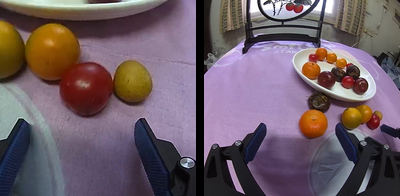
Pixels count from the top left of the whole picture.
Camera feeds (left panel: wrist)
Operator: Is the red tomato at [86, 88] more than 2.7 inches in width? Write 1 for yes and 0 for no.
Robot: 0
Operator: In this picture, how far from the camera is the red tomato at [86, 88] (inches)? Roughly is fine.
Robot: 5
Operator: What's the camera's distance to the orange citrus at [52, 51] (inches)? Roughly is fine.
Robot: 5
